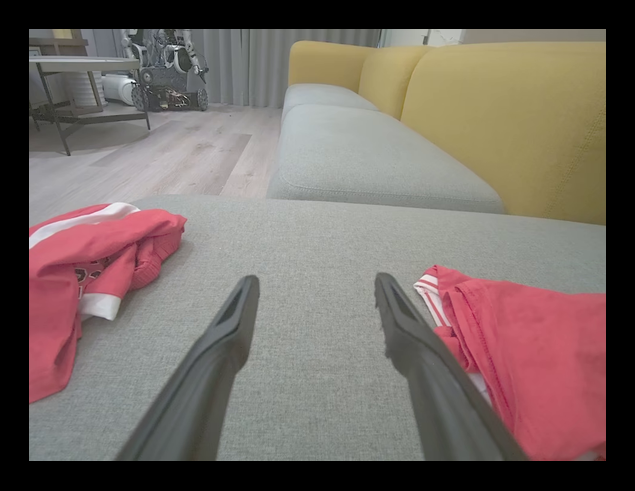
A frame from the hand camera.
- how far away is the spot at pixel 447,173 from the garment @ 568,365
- about 63.1 centimeters
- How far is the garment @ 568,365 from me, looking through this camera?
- about 18.8 centimeters
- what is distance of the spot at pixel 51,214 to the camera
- about 106.5 centimeters
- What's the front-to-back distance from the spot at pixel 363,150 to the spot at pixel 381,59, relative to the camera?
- about 118.0 centimeters
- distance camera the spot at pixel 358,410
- about 19.5 centimeters
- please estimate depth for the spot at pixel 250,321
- about 8.8 centimeters
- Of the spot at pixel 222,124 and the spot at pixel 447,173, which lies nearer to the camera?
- the spot at pixel 447,173
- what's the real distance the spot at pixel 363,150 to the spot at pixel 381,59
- about 156.2 centimeters
